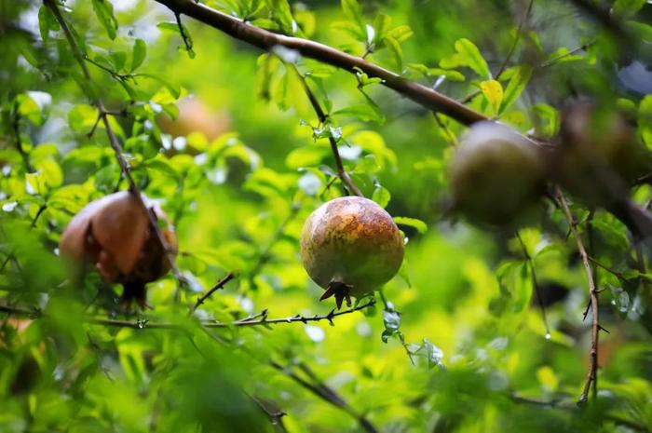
<question>How far from the brown branch at [593, 304] is the surface at [254, 250], in inches?</question>
<answer>14.8 inches.</answer>
<question>Which is the more faraway one, the surface at [254, 250] or the withered pomegranate at [119, 243]?</question>
<answer>The surface at [254, 250].</answer>
<question>Along the viewing direction, how far away is the green leaf at [362, 113], in inches?</question>
<answer>33.2 inches.</answer>
<question>how far away is the brown branch at [593, 304] from the camera in this shot
Report lengths in inches.</question>
<answer>29.9 inches.</answer>
<question>Give me the depth of the young leaf at [516, 86]. Report lengths in inches.</question>
<answer>32.9 inches.</answer>
<question>How far are the young leaf at [516, 86] and the withered pomegranate at [119, 243] from each other, in inches?</question>
<answer>11.8 inches.</answer>
<question>Between the green leaf at [362, 113] and the surface at [432, 10], how far is it, in inches?</question>
<answer>3.5 inches.</answer>
<question>Which lies at the greater depth: the surface at [378, 367] or the surface at [334, 211]?</question>
<answer>The surface at [378, 367].</answer>
